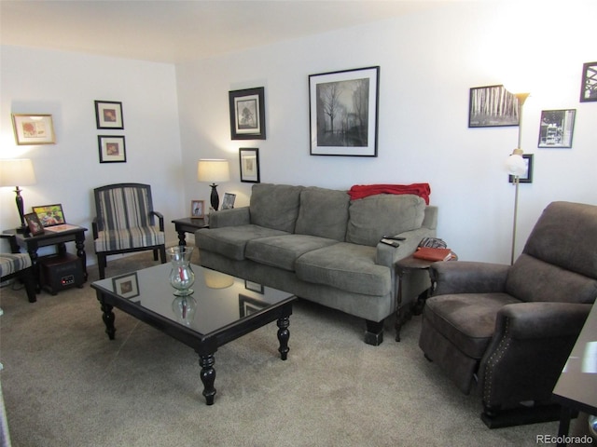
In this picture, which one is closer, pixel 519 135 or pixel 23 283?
pixel 519 135

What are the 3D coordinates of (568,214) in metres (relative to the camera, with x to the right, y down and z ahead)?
(1.56, -0.05, 2.29)

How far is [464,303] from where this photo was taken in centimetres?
227

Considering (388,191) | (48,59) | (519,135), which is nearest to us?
(519,135)

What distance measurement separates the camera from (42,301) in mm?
3588

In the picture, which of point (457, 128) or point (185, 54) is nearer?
point (457, 128)

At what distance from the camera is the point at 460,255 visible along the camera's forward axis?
3.35 metres

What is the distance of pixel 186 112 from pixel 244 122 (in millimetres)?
1091

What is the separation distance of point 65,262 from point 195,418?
252 centimetres

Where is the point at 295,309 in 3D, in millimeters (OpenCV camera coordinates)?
(-28, 730, 3354)

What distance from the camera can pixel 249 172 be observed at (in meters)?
4.73

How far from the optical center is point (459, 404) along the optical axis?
2111 mm

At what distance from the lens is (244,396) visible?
7.22ft

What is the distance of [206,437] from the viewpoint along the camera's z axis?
1897mm

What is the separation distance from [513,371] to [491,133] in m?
1.87

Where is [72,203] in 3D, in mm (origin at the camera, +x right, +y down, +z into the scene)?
(-2541, -225, 4453)

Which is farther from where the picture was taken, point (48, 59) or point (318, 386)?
point (48, 59)

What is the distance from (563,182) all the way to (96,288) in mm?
3342

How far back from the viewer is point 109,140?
4676 millimetres

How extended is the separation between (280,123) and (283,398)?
9.82 feet

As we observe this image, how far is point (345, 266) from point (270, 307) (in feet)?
2.27

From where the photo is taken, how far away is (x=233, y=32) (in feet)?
12.3

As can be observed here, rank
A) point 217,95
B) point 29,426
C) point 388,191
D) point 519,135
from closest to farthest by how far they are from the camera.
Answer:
1. point 29,426
2. point 519,135
3. point 388,191
4. point 217,95
